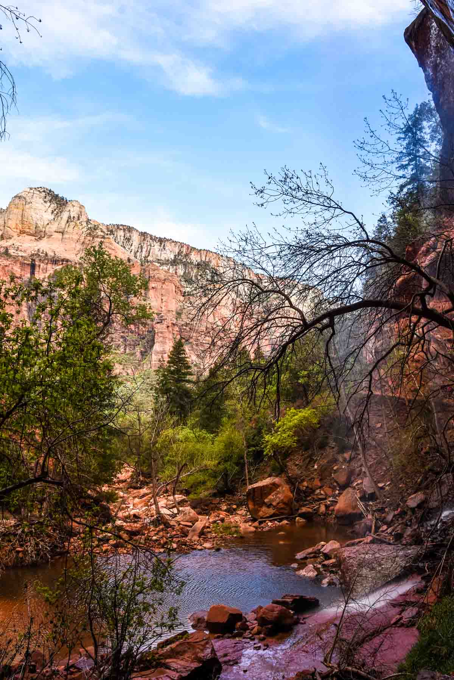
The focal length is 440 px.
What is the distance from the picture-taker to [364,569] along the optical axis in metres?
9.43

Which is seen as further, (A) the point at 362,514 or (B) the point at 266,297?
(A) the point at 362,514

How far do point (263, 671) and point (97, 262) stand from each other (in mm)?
14923

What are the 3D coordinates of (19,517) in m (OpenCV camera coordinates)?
(-4.06, 3.48, 8.52)

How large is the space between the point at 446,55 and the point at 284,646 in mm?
16395

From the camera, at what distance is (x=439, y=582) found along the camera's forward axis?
6.27 m

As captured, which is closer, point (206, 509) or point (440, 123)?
point (440, 123)

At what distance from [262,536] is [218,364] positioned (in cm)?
1451

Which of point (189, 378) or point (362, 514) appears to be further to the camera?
point (189, 378)

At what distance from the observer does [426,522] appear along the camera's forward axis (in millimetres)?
10672

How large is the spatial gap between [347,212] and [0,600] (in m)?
11.5

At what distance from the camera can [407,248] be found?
5.64 m

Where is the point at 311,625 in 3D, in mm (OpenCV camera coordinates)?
(1648, 5587, 8523)

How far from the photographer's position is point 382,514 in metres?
14.9

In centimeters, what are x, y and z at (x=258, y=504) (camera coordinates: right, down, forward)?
(140, 736, 1950)

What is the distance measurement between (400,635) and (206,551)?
10.3m

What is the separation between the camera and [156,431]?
2019 cm

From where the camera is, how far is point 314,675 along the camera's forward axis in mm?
5594

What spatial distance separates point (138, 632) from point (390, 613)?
4.11 metres

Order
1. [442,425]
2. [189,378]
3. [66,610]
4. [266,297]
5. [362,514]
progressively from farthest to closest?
[189,378] > [362,514] > [442,425] > [66,610] > [266,297]

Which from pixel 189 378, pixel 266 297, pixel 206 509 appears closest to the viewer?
pixel 266 297

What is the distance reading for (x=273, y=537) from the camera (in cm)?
1669

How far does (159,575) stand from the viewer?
5227 mm
